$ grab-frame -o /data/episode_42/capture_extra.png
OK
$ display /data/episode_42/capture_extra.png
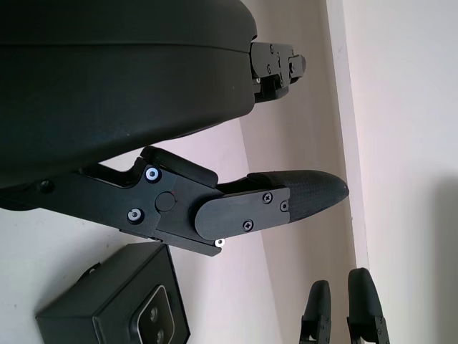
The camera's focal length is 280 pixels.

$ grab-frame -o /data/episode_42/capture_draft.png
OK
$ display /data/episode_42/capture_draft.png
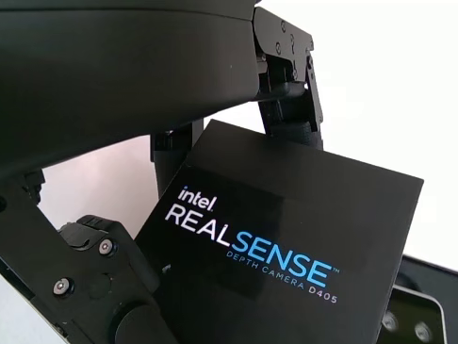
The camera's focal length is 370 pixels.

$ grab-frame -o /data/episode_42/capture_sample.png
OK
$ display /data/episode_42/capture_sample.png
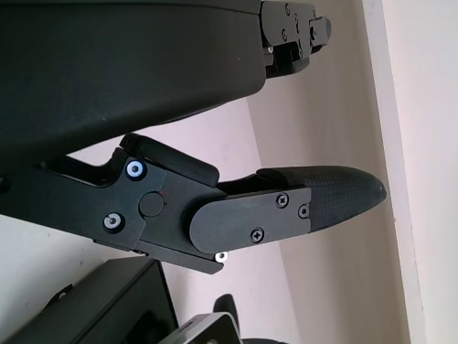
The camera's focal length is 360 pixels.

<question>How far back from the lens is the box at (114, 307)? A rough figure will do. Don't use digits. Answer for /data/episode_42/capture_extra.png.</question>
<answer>Thirteen centimetres</answer>
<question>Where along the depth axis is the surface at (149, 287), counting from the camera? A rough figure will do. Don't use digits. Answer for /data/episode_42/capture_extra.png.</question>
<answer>Sixteen centimetres</answer>
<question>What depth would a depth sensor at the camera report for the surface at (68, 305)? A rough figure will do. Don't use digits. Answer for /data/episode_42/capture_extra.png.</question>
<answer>Thirteen centimetres</answer>
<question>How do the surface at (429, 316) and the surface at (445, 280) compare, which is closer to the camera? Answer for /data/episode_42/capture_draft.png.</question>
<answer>The surface at (429, 316)</answer>
